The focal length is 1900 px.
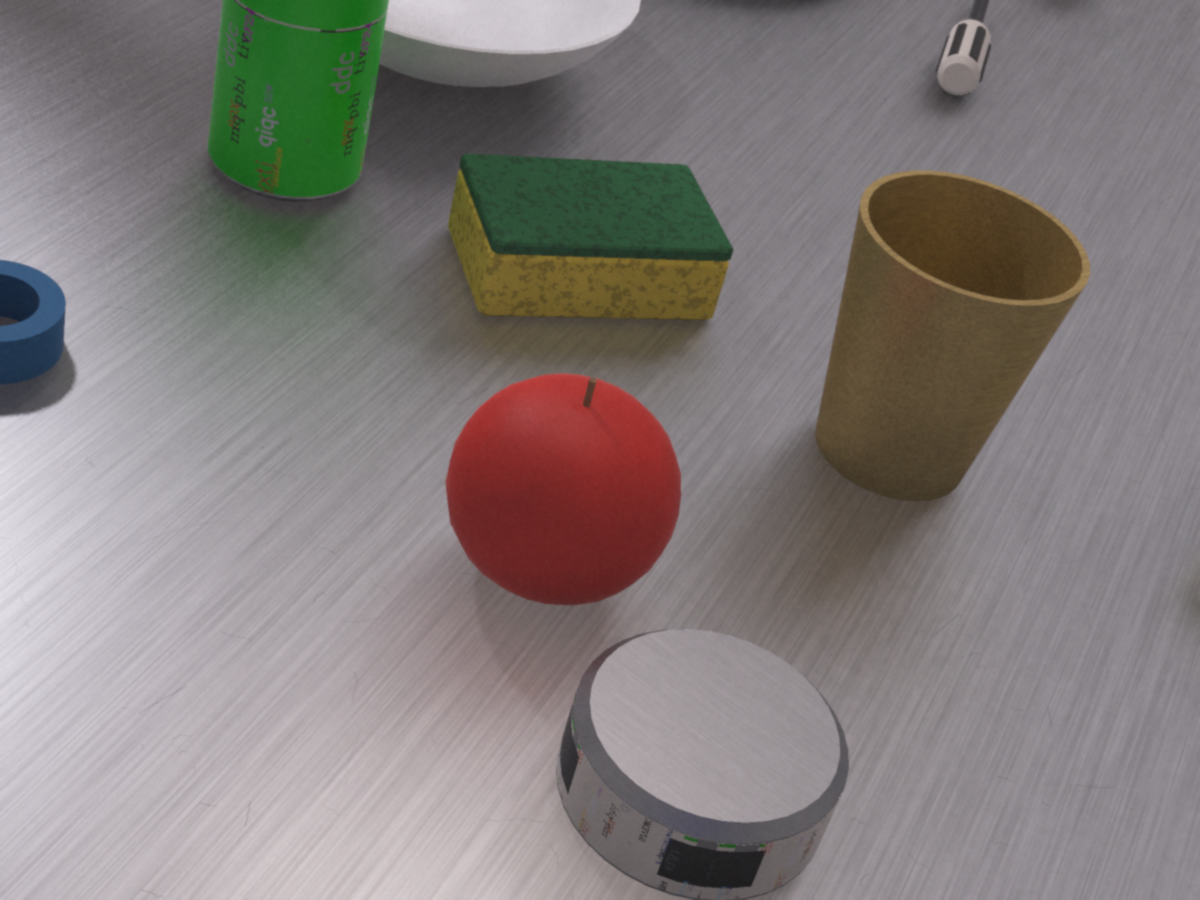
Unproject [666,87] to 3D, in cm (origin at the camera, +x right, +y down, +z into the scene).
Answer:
(3.3, -18.2, 95.6)

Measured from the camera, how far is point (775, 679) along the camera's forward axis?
0.588 m

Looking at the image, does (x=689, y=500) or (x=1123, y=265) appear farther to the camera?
(x=1123, y=265)

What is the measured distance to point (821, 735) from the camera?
0.574 m

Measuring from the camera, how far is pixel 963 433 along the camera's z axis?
70.9cm

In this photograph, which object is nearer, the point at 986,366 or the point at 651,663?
the point at 651,663

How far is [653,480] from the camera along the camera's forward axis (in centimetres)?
61.1

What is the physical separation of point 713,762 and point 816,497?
0.188m

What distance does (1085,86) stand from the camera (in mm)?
1066

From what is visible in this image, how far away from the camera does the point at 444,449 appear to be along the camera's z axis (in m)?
0.696

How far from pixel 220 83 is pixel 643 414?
270 millimetres

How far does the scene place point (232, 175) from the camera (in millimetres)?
795

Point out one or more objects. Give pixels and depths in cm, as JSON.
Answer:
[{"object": "cup", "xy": [934, 336], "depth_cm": 67.5}, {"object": "screwdriver", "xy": [965, 53], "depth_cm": 100.9}]

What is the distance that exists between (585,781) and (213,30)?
1.603ft

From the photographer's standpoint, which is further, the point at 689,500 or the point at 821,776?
the point at 689,500

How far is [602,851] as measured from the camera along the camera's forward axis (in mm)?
558

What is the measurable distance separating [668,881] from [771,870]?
0.099 feet

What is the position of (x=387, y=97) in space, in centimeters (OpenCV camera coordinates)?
(-9.9, -16.4, 88.7)
